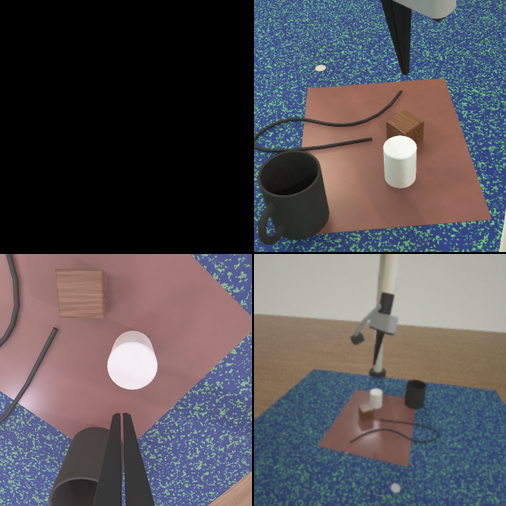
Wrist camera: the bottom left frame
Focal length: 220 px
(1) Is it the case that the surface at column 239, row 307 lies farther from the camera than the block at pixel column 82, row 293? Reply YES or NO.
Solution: YES
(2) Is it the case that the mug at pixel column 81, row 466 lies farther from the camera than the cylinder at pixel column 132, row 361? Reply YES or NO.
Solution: YES
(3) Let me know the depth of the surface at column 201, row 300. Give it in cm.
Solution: Close to 24.8 centimeters.
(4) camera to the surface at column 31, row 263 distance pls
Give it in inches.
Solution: Looks like 9.5 inches.
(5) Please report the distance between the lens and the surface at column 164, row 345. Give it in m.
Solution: Approximately 0.268 meters.
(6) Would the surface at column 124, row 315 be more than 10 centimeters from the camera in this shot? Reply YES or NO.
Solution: YES
